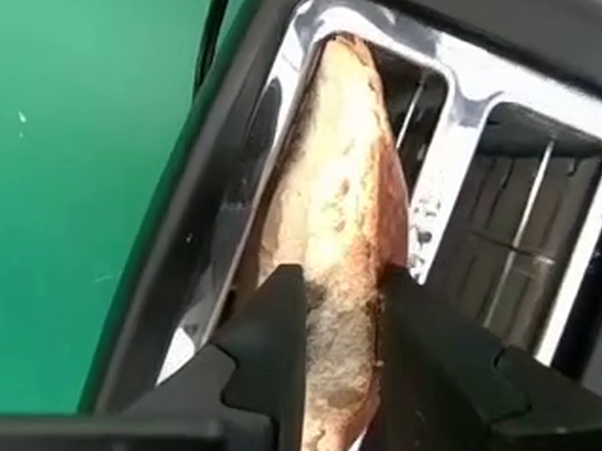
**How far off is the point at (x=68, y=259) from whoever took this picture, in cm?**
29.0

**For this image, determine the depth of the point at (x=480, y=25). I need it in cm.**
13.4

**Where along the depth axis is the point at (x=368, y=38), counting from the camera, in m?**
0.133

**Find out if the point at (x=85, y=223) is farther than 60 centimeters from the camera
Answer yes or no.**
No

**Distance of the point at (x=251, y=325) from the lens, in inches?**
3.2

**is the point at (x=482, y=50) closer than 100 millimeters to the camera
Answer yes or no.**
No

